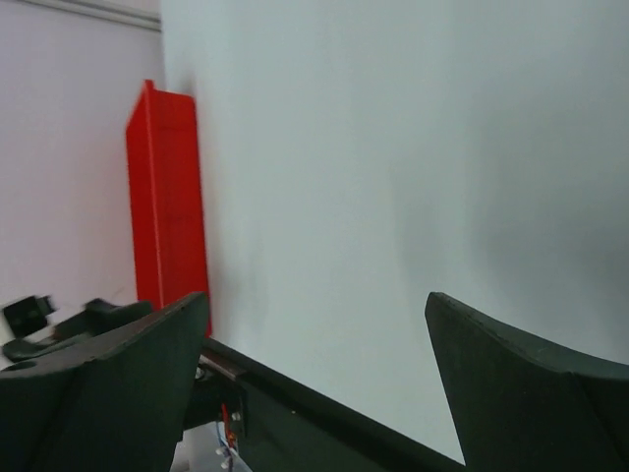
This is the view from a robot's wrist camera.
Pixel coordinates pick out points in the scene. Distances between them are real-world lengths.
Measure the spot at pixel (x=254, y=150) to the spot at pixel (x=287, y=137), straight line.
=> 7.6 centimeters.
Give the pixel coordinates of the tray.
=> (x=167, y=206)
